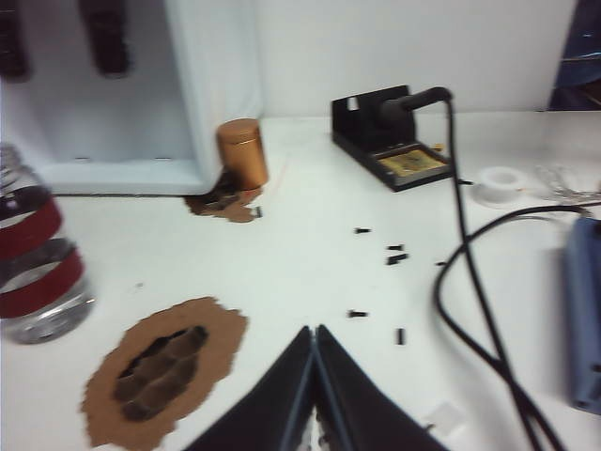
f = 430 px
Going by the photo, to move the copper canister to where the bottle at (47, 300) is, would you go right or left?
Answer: left
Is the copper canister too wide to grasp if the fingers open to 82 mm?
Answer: nope
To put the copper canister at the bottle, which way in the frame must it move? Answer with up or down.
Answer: down
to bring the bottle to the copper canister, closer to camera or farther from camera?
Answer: farther
